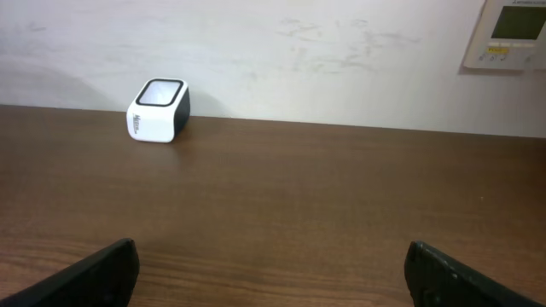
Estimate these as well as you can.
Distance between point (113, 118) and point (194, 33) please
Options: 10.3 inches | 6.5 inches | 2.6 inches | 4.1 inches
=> 10.3 inches
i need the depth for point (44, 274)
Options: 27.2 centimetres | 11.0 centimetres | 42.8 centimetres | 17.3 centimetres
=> 27.2 centimetres
